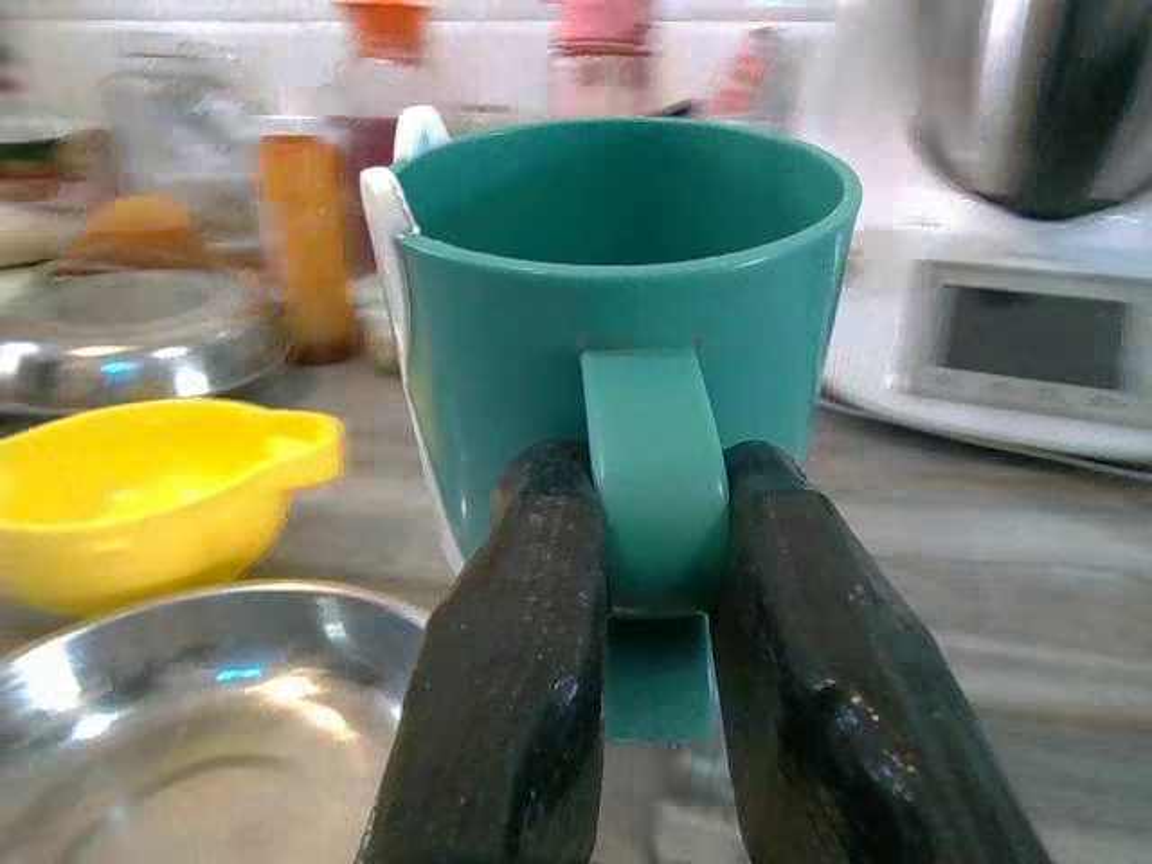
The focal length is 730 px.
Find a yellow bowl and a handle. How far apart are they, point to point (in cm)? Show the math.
Yellow bowl: pixel (114, 490), depth ≈ 29.6 cm
Handle: pixel (654, 440), depth ≈ 8.1 cm
Gap across the image ≈ 19.8 cm
Depth gap = 29.6 - 8.1 = 21.5 cm
Distance = sqrt(gap across the image^2 + depth gap^2) = sqrt(19.8^2 + 21.5^2) = 29.2 cm
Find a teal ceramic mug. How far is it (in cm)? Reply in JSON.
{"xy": [609, 283], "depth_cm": 8.8}
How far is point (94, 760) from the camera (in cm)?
19.6
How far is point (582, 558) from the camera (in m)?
0.068
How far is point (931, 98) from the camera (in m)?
0.469
